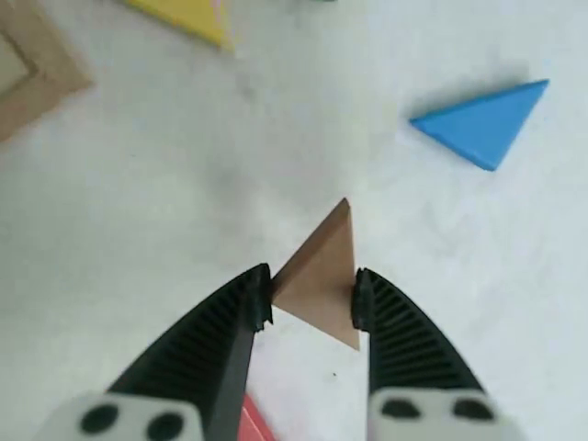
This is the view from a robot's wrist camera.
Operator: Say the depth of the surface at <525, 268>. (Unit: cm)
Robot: 18.2 centimetres
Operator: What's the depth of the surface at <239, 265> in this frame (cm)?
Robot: 16.3 centimetres
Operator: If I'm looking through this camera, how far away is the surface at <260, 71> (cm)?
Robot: 15.0 centimetres
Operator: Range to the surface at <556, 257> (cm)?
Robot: 18.3 centimetres
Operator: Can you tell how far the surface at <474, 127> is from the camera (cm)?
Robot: 15.5 centimetres
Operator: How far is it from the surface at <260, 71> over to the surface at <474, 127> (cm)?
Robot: 8.1 centimetres
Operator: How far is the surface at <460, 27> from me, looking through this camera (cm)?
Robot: 15.5 centimetres
